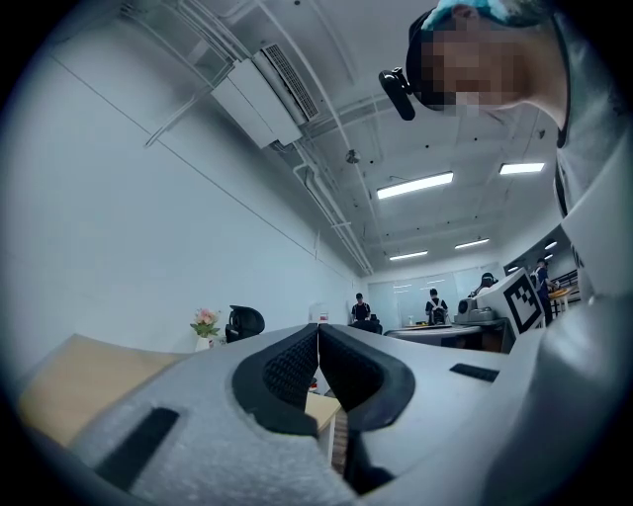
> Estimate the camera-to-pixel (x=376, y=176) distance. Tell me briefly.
Roughly 2.80 meters.
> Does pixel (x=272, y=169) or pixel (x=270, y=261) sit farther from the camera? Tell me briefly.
The farther one is pixel (x=272, y=169).
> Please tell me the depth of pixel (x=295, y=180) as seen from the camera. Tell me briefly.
About 2.46 meters from the camera.
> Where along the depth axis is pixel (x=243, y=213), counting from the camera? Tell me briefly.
That's 1.46 meters.
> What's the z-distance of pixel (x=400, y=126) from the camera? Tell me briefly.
Maybe 1.78 meters.
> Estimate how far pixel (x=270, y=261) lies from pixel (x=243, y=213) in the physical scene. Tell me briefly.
Looks like 0.61 meters.
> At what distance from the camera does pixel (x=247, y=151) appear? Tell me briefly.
I'd say 1.62 meters.
